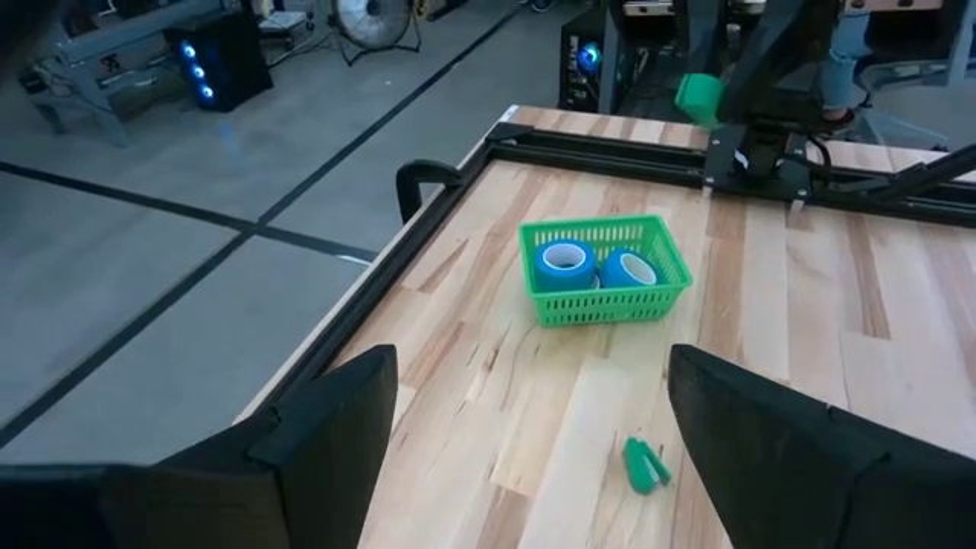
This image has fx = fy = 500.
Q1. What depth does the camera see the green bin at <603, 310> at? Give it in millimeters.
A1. About 476 millimeters from the camera.

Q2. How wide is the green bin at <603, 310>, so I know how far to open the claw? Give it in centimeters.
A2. Around 15.4 centimeters across.

